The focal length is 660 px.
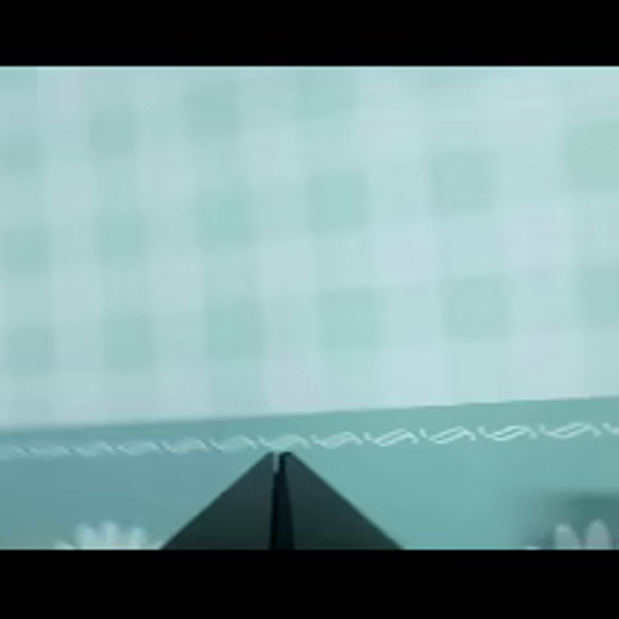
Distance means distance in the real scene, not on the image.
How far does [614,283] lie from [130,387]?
0.33 metres

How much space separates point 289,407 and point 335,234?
0.12 m

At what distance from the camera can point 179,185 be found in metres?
0.48

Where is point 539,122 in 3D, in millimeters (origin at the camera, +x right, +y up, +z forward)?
(140, 114, 421)

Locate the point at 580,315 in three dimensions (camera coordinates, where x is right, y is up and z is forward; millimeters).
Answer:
(161, -4, 405)

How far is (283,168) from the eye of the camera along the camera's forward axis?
45.7 cm

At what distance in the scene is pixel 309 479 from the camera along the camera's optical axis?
0.556 ft

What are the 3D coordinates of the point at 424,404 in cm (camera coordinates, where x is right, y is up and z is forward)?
(7.3, -6.1, 42.4)

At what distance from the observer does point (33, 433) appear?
1.612 feet

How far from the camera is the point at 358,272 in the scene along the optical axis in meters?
0.44

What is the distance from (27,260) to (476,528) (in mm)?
379

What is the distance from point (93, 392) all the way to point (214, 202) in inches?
6.58

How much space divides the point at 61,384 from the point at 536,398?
33.6 cm

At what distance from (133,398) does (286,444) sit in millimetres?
119

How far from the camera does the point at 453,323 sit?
1.390ft

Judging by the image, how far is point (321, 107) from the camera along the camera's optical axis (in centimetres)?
45.5

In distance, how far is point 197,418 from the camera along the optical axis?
46.0 centimetres

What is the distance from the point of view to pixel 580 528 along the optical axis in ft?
1.31
